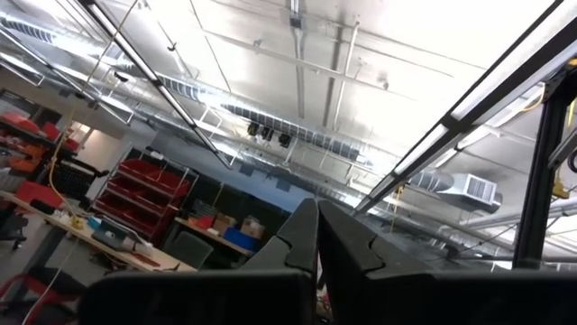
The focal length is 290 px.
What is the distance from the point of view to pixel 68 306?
96.77 inches

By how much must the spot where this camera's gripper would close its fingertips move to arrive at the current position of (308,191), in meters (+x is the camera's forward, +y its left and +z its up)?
(5.430, -0.334, -0.488)

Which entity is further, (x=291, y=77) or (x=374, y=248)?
(x=291, y=77)

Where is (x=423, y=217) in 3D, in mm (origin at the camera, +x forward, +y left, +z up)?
(4783, -2184, -857)

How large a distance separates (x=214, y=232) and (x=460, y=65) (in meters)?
4.39

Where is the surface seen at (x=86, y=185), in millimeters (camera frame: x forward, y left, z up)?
(3397, 2404, -241)

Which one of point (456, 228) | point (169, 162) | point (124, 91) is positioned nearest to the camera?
point (456, 228)

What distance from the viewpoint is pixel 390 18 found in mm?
2219

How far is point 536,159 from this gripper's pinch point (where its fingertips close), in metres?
0.77

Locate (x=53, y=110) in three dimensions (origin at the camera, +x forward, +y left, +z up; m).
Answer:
(5.505, 4.522, 1.037)

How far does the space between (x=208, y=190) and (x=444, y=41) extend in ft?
14.85

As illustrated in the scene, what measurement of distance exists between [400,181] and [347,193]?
1.86 metres

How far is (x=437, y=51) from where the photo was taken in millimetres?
2294

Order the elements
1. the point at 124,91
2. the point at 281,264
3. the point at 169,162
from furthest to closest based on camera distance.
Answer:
the point at 169,162, the point at 124,91, the point at 281,264

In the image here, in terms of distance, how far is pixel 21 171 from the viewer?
8.135 ft

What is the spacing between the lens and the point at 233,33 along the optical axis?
322.8 centimetres

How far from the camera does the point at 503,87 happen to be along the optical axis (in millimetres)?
1405

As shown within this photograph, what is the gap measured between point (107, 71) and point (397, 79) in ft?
15.60

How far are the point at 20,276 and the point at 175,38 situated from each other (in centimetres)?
302.9

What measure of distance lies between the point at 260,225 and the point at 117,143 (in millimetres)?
3188

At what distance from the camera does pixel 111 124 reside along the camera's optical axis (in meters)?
5.70

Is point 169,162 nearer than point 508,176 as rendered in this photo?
No

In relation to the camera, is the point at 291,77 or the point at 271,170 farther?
the point at 271,170

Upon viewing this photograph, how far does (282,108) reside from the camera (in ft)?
13.72

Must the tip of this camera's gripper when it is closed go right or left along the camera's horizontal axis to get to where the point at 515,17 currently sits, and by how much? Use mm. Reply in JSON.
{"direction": "right", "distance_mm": 1409}

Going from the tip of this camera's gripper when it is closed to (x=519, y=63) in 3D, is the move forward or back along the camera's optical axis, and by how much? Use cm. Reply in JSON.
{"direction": "forward", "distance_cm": 116.0}

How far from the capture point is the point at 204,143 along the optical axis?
5.46 m
